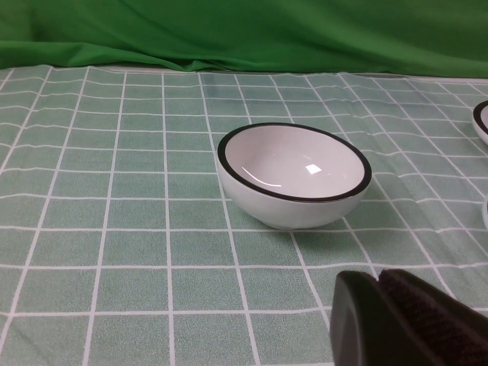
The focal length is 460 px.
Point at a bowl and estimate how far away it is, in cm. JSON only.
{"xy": [293, 172], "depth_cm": 38.2}
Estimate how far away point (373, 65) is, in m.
0.644
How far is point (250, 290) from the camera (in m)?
0.305
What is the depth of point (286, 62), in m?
0.628
